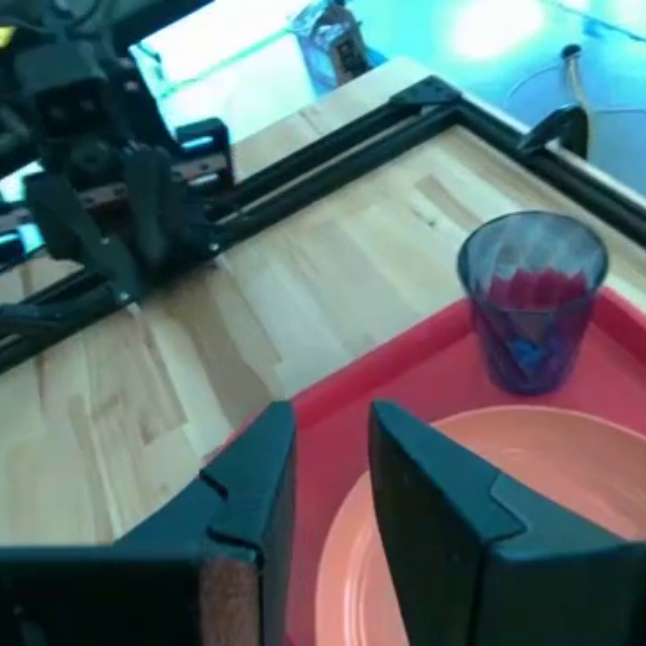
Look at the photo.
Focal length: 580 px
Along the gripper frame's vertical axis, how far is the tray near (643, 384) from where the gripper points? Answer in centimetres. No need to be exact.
13 centimetres down
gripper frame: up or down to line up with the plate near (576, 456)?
down
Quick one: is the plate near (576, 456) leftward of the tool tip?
no
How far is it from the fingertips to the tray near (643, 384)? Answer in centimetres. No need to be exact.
about 39 centimetres
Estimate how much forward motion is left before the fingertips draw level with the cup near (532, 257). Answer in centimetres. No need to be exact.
about 30 centimetres
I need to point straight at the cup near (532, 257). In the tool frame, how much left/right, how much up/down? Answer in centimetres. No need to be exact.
16 centimetres to the right, then 4 centimetres down
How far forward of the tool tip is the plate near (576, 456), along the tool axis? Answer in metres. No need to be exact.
about 0.23 metres
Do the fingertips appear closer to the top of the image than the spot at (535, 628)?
yes
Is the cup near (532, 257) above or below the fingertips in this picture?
above
